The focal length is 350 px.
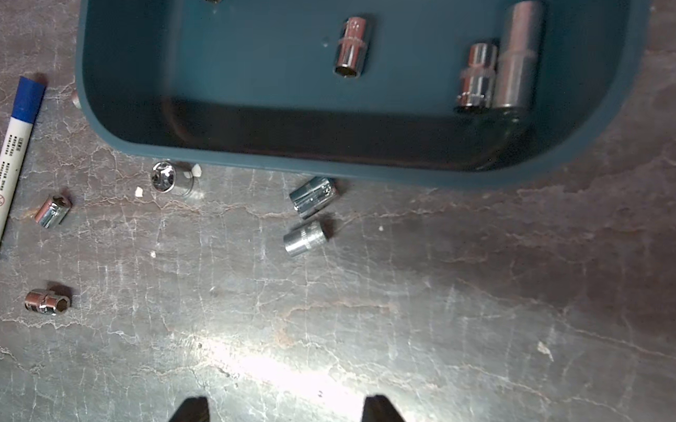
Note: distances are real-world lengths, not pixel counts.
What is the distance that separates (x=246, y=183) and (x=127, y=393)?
165 millimetres

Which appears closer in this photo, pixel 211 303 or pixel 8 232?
pixel 211 303

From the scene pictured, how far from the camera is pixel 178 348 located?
0.735 ft

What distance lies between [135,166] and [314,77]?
14.1 centimetres

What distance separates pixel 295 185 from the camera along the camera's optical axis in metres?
0.22

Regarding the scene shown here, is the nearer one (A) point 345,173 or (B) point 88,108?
(A) point 345,173

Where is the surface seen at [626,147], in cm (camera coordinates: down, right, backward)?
(-2.8, 13.5, -19.5)

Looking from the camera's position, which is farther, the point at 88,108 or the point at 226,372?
the point at 226,372

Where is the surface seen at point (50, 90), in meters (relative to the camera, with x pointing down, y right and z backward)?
(-0.092, -0.234, -0.254)

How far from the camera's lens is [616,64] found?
5.36 inches

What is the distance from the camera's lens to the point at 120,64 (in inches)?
7.65

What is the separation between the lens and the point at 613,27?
0.472 feet

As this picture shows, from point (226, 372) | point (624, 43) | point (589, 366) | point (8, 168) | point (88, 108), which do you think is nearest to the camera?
point (624, 43)

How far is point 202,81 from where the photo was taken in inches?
9.01

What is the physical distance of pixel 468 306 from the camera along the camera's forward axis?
20.0 cm

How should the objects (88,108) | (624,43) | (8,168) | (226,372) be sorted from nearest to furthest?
(624,43)
(88,108)
(226,372)
(8,168)

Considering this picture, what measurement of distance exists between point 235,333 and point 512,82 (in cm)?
20.1

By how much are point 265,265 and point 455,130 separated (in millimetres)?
131

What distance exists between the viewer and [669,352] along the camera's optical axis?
0.616 ft

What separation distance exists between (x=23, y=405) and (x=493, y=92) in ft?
1.27

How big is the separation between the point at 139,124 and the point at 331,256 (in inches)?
5.47

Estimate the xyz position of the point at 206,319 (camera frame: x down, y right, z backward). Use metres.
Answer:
(0.068, -0.088, -0.222)

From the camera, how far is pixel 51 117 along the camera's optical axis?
25.2 centimetres
